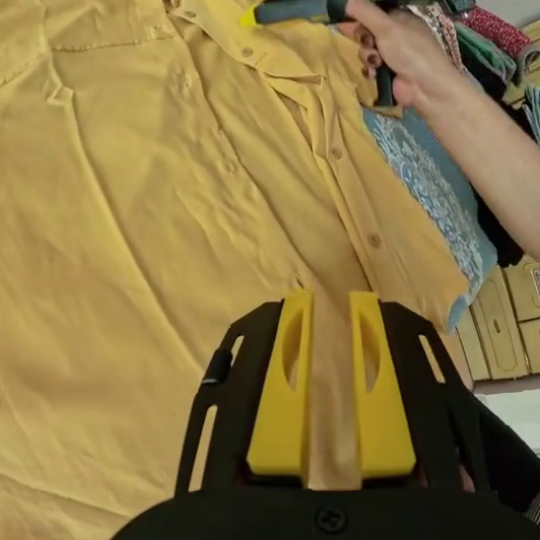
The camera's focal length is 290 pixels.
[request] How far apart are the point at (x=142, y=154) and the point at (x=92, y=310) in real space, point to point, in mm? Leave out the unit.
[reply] 153
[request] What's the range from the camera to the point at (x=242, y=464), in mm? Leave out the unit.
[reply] 60
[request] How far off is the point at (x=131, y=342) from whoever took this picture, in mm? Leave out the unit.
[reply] 202
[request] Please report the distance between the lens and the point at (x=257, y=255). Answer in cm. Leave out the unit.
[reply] 29.1
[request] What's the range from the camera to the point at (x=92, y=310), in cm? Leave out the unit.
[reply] 19.6
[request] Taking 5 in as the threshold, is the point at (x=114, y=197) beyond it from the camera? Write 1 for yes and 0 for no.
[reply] 1
